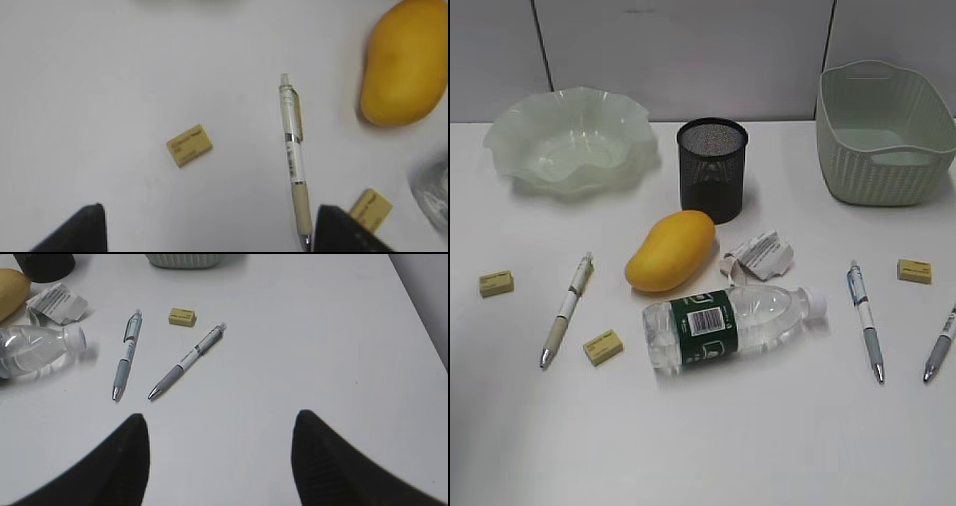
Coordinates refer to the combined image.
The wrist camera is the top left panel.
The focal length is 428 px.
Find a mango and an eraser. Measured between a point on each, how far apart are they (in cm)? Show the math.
Mango: at (409, 59), depth ≈ 32.0 cm
Eraser: at (189, 144), depth ≈ 33.7 cm
Gap in the image plane ≈ 17.5 cm
Depth gap = 33.7 − 32.0 = 1.7 cm
Distance = √(gap in the image plane² + depth gap²) = √(17.5² + 1.7²) = 17.6 cm
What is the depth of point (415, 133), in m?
0.357
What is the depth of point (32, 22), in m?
0.376
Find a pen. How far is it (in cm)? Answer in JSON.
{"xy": [293, 159], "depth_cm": 33.9}
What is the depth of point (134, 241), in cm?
32.5
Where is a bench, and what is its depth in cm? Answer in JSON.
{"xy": [25, 84], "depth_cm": 35.9}
